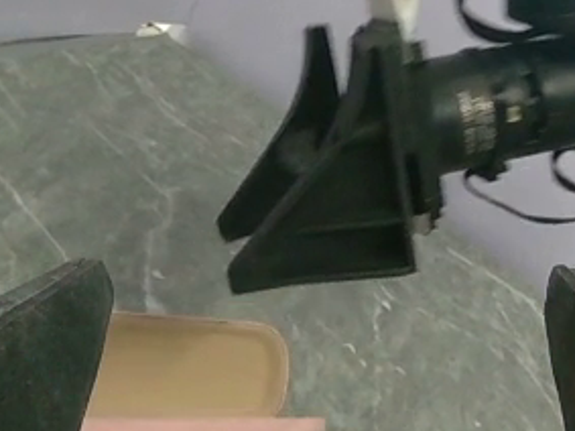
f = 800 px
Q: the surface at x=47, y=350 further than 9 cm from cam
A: Yes
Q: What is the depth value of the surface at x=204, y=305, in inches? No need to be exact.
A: 22 in
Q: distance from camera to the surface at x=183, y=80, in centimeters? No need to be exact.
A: 82 cm
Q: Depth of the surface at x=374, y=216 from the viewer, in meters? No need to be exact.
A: 0.34 m
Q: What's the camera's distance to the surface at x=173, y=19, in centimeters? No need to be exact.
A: 93 cm
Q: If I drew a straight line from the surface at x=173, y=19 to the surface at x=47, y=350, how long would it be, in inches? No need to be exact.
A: 34 in
